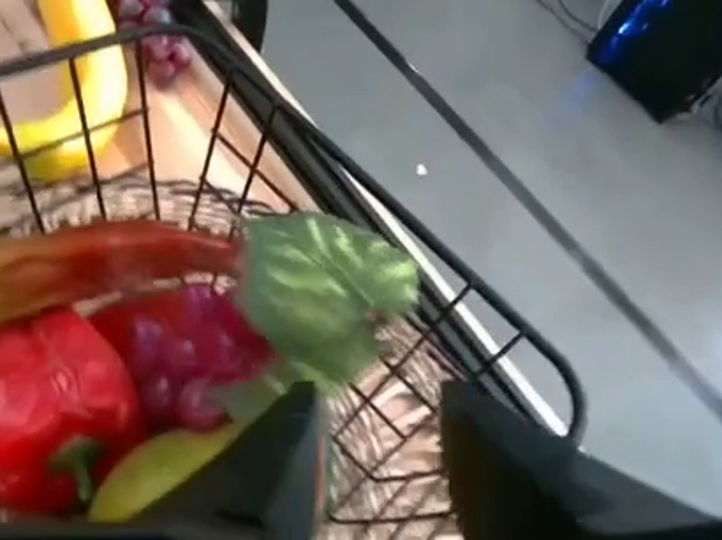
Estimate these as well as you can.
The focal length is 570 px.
1. Please report the left/right offset of the green leaf at 323,296 from the gripper.
Left by 0.5 inches
2. How far must the end effector travel sideways and vertically to aim directly at the red pepper at 41,401?
Left by 4.4 inches; down by 1.7 inches
3. How far must the jaws travel forward to reach the level of the green leaf at 323,296?
~1.3 inches
4. Forward distance along the tool axis, fingertips to the red pepper at 41,401?
~2.9 inches
